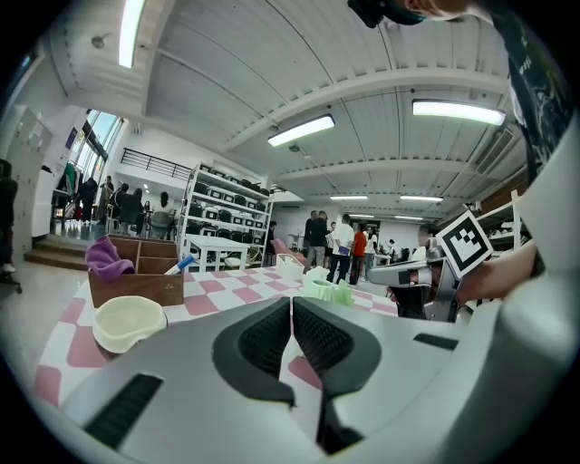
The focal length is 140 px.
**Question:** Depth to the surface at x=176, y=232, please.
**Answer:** 2.614 m

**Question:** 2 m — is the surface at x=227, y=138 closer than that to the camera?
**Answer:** no

